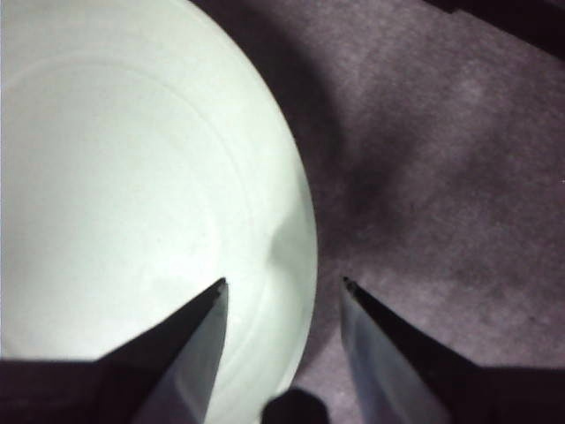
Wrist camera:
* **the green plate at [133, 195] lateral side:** left
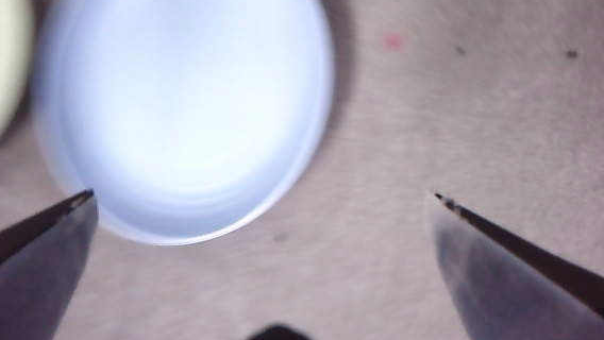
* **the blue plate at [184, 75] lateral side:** left
